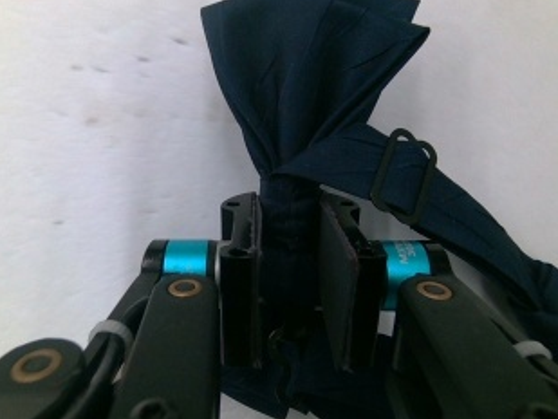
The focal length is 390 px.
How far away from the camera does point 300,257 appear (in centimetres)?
9.6

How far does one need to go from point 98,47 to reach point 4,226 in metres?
0.07

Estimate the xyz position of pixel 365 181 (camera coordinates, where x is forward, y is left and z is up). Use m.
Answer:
(0.091, -0.019, 0.006)

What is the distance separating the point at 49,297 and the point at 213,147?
78mm

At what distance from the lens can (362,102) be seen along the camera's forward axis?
0.298 feet

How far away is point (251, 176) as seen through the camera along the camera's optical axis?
125 mm

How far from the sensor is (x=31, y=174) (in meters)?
0.13

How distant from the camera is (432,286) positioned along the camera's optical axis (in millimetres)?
75

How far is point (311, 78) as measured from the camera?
9.0 cm

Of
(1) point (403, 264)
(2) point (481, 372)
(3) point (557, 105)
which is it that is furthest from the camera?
(3) point (557, 105)

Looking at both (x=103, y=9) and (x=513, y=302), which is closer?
(x=513, y=302)

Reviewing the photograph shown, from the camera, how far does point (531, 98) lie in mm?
119

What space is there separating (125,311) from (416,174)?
0.07m

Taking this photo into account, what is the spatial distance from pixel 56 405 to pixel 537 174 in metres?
0.13

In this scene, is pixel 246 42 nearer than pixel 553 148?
Yes

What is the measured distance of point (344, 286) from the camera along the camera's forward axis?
0.08 meters

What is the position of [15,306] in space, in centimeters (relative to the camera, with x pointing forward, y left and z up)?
(13.1, 9.4, -3.4)

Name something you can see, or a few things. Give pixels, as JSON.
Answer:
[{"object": "navy bow tie", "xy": [309, 73]}]
